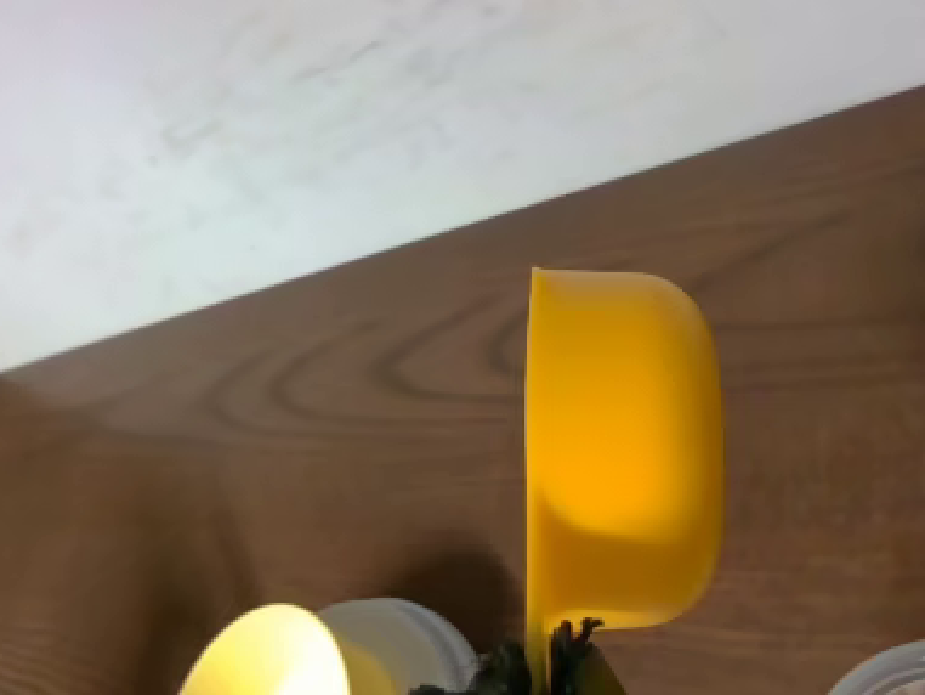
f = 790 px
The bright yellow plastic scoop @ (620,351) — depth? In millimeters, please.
104 mm

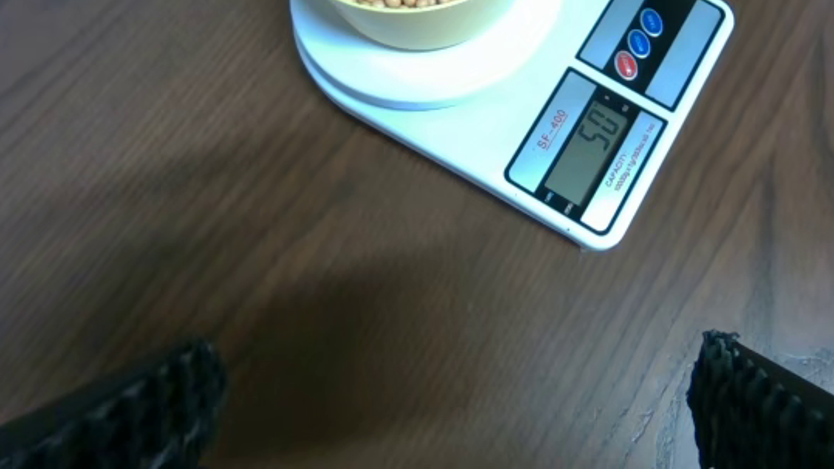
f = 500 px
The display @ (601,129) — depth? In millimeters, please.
243 mm

